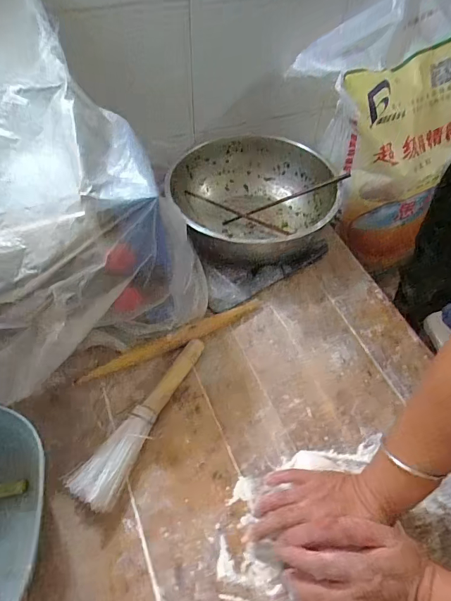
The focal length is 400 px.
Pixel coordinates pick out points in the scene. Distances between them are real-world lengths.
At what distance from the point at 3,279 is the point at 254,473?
14.76 inches

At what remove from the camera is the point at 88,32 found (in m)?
0.723

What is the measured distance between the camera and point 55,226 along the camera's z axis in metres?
0.425

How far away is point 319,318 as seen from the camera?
25.50 inches

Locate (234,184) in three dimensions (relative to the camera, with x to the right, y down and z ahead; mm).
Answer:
(18, -243, 826)

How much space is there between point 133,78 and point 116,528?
3.069 ft

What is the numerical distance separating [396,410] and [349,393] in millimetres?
66

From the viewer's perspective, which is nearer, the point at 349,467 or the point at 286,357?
the point at 349,467

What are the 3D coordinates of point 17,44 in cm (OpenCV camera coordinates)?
(-30.4, -37.4, 57.8)

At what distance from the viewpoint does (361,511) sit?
0.407 m

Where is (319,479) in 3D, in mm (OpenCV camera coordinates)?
(107, 205, 452)

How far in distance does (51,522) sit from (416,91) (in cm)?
97.5

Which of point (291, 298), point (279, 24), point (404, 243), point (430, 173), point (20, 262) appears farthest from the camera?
point (404, 243)

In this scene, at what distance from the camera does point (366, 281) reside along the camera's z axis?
693 mm

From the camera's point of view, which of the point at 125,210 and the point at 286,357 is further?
the point at 286,357

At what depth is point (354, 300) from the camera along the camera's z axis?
674 mm

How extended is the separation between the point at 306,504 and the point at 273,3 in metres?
0.825

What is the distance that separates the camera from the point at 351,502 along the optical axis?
0.419m

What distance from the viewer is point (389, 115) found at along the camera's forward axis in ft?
2.584

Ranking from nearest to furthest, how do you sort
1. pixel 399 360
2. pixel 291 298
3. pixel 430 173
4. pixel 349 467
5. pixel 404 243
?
pixel 349 467
pixel 399 360
pixel 291 298
pixel 430 173
pixel 404 243

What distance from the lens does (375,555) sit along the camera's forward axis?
380 mm

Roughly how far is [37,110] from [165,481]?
472mm

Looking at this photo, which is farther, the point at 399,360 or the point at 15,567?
the point at 399,360
